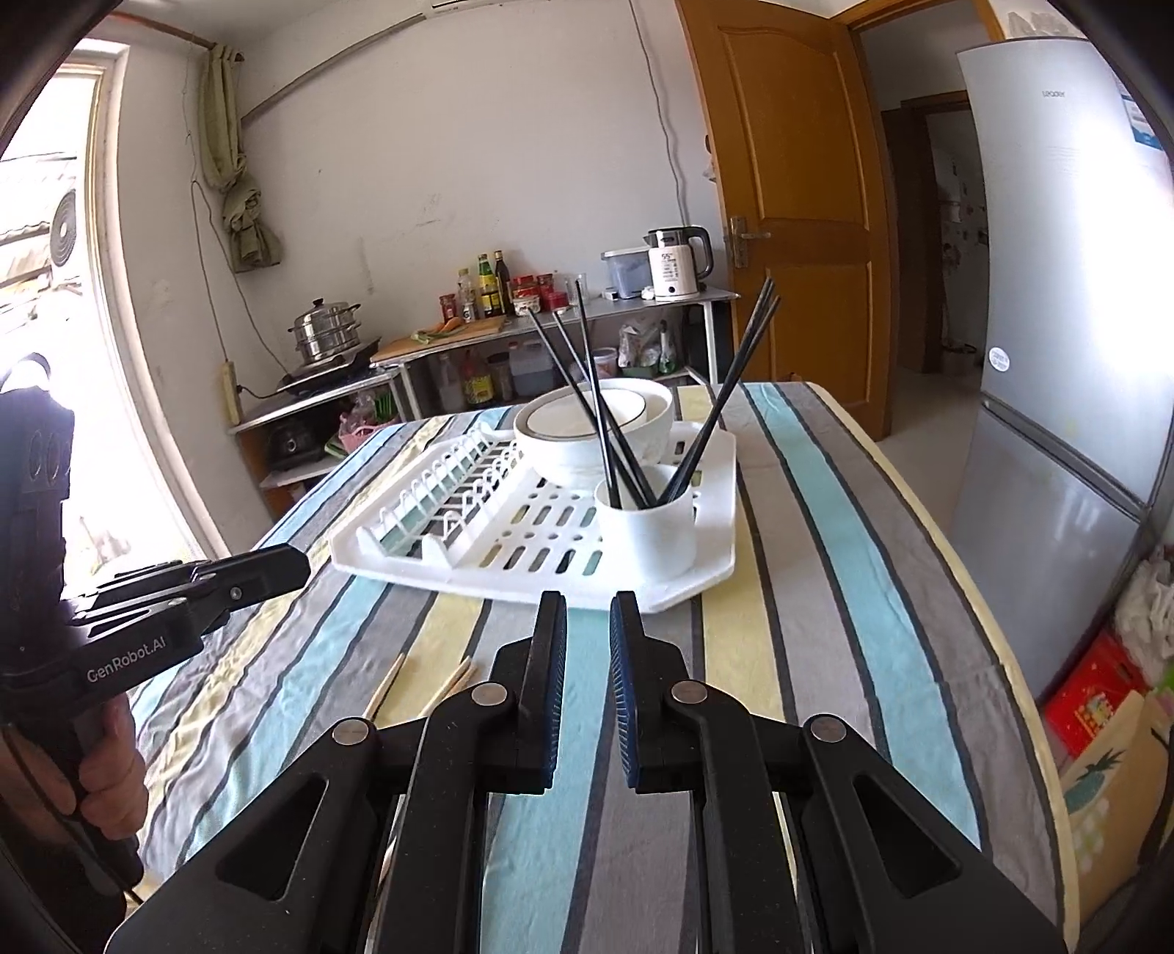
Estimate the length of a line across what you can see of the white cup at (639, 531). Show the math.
Physical size ~ 6.4 cm
Edge pixels: (601, 535), (694, 527)
Size in pixels = sqrt((694 - 601)**2 + (535 - 527)**2) = 93 px
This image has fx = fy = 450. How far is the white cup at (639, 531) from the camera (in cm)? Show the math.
Distance from the camera = focal length * physical size / size in pixels = 450 * 6.4 / 93 = 31.0 cm
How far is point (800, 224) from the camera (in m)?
1.266
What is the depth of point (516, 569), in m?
0.353
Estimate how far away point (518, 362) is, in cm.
165.0
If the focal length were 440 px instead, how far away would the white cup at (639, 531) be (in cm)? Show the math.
Distance from the camera = focal length * physical size / size in pixels = 440 * 6.4 / 93 = 30.3 cm
